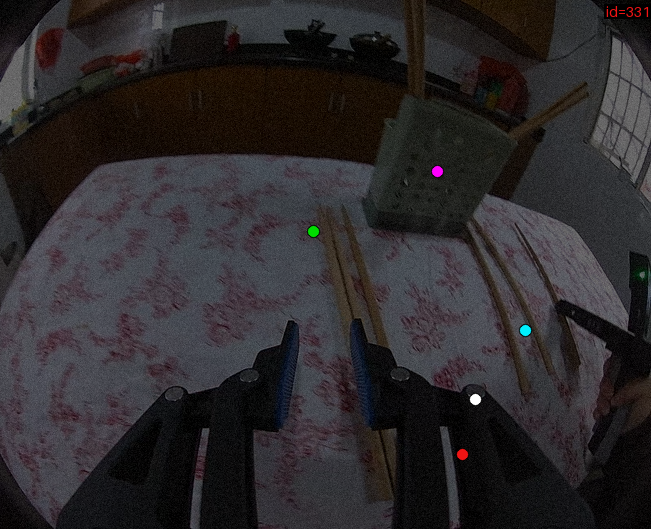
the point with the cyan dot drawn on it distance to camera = 19.7 cm
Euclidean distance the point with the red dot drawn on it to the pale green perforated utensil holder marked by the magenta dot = 22.8 cm
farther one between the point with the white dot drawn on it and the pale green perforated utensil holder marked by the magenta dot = The pale green perforated utensil holder marked by the magenta dot
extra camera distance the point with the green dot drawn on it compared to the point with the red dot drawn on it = 19.3 cm
